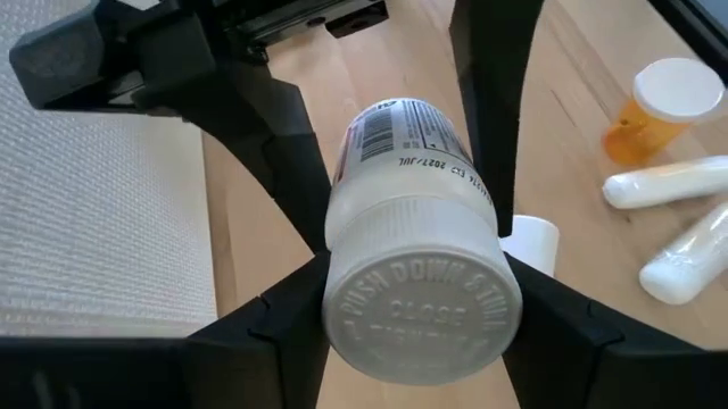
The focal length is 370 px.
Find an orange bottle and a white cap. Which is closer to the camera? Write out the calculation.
Orange bottle: pixel (678, 86), depth: about 22.5 cm
White cap: pixel (423, 301), depth: about 7.8 cm
Depths: 7.8 < 22.5
Closer to the camera: white cap
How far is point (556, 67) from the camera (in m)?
0.324
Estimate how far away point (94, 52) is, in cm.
10.2
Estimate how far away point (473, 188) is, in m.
0.099
